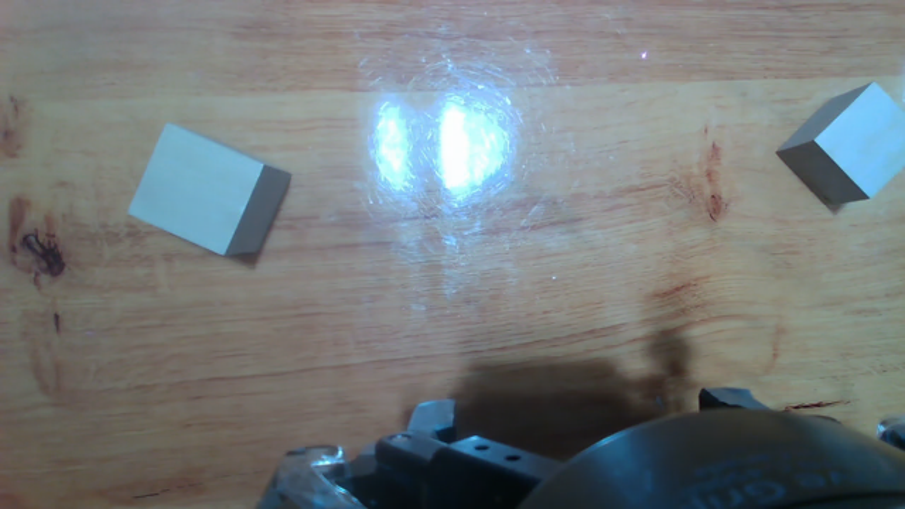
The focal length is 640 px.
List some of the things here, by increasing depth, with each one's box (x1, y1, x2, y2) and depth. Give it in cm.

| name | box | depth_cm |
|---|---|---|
| silver metal cube | [129, 124, 291, 256] | 36.6 |
| silver metal cube | [778, 83, 905, 205] | 37.5 |

